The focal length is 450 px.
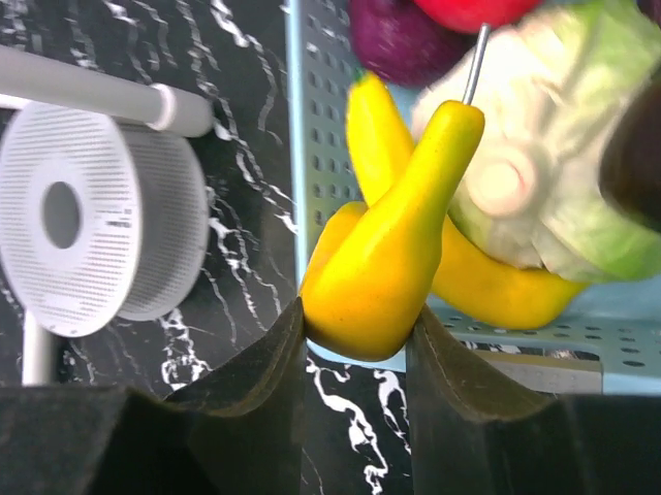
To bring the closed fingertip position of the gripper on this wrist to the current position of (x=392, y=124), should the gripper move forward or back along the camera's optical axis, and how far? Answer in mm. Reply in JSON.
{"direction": "forward", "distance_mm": 37}

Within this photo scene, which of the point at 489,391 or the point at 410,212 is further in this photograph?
the point at 410,212

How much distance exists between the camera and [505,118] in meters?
0.184

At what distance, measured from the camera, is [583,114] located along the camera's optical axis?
0.175 metres

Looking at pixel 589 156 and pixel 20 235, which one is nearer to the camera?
pixel 589 156

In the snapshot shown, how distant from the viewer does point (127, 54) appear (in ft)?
1.388

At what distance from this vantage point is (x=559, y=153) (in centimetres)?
18.0

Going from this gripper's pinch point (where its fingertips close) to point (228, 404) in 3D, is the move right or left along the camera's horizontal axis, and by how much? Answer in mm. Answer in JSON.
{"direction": "left", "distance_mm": 25}

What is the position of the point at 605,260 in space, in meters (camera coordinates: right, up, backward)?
(0.120, -0.006, -0.185)

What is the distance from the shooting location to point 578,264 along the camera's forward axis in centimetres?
19.3

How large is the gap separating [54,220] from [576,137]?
399mm

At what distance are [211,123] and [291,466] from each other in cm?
31.6

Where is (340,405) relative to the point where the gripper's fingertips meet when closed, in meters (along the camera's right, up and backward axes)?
(-0.002, -0.097, -0.183)

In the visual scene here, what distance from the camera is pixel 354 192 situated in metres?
0.270

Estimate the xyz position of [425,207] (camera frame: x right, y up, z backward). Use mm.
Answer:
(23, 10, -107)

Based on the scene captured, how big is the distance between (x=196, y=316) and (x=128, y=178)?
13.2 centimetres

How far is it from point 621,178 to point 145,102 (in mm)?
294

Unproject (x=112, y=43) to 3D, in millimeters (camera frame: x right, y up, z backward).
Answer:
(-203, 190, -433)

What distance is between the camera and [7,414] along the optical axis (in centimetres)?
3.4

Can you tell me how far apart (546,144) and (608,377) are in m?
0.098

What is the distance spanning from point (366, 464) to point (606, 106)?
278mm

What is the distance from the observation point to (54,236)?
39.3cm

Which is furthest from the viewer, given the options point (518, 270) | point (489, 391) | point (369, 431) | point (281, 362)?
point (369, 431)

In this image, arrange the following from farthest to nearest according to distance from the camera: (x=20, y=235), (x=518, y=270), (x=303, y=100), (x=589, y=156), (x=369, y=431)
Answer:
(x=20, y=235) → (x=369, y=431) → (x=303, y=100) → (x=518, y=270) → (x=589, y=156)

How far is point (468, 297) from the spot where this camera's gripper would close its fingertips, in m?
0.083

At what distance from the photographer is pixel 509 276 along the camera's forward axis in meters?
0.209
